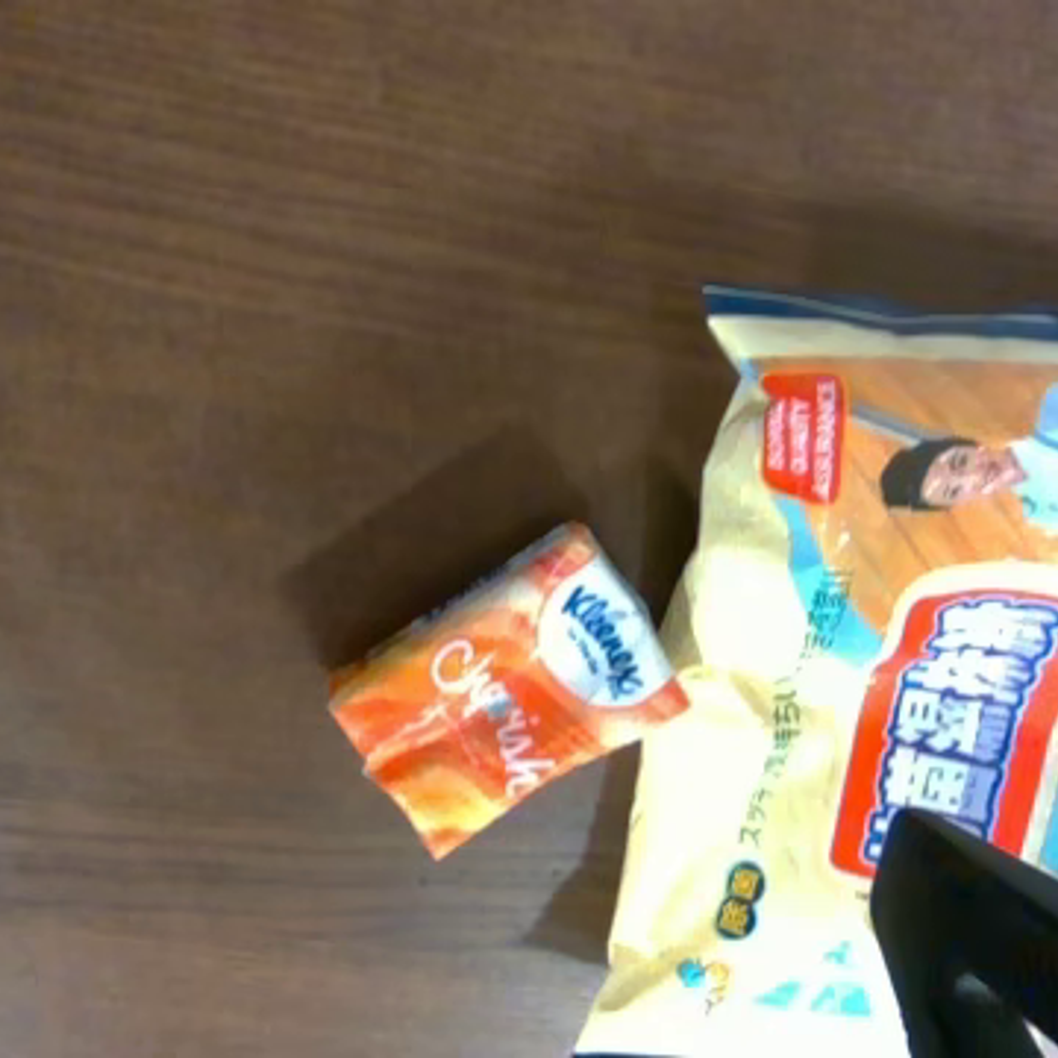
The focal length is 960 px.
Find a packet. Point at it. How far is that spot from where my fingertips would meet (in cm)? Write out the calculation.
Where the fingertips would meet: pixel (404, 867), depth ~ 9.5 cm
Packet: pixel (518, 686), depth ~ 22.7 cm
Forward = object depth - fingertip depth = 22.7 - 9.5 = 13.2 cm
Right of the fingertips ~ 2.6 cm
Down from the fingertips ~ 0.3 cm
Total distance = sqrt(forward**2 + right**2 + down**2) = sqrt(13.2**2 + 2.6**2 + 0.3**2) = 13.5 cm
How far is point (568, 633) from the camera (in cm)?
22.5
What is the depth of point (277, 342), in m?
0.237
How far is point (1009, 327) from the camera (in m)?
0.204
